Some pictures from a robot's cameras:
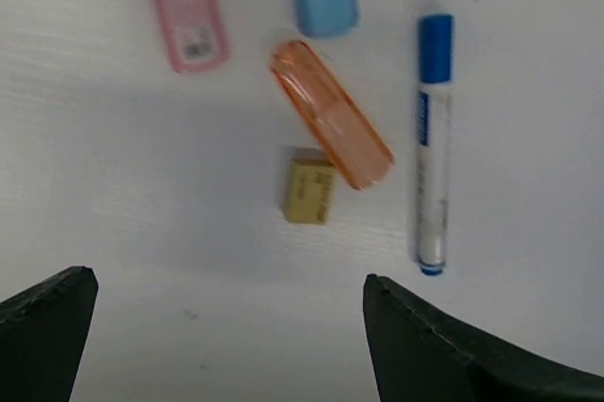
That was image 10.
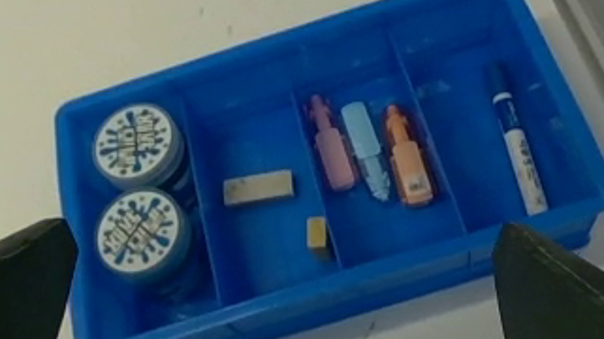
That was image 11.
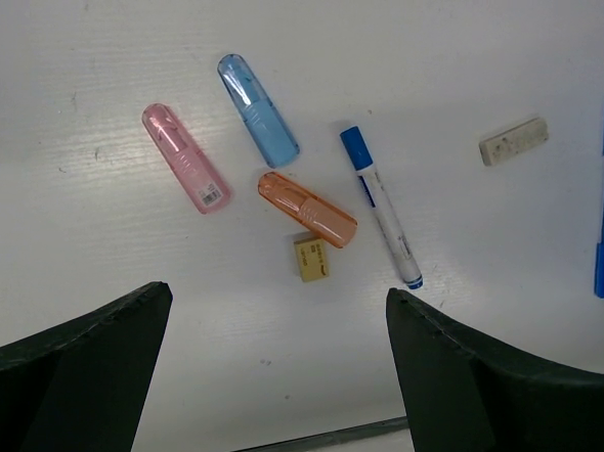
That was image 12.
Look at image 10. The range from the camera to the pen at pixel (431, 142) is 0.27 m.
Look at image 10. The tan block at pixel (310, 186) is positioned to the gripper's right.
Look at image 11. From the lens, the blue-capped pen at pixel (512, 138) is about 0.54 m away.
